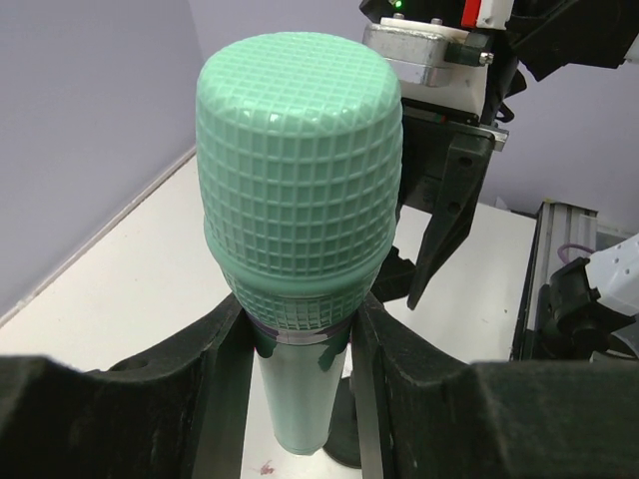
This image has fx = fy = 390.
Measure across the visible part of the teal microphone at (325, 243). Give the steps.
Actual size: about 4.2 cm
Edge pixels: (208, 243), (390, 243)
Size in the image = 390 - 208 = 182 px
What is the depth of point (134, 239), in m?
0.709
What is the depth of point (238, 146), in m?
0.064
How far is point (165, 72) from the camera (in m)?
0.762
